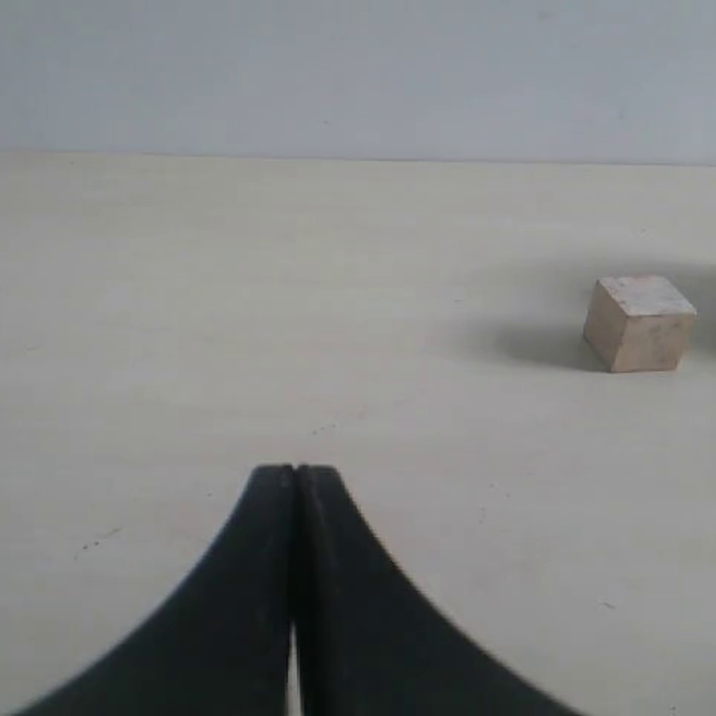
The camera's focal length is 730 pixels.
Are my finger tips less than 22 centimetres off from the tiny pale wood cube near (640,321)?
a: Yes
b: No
b
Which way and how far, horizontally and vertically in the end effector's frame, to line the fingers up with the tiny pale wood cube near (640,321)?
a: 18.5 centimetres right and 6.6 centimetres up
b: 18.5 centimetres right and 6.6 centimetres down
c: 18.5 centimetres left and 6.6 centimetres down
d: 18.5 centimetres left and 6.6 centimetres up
b
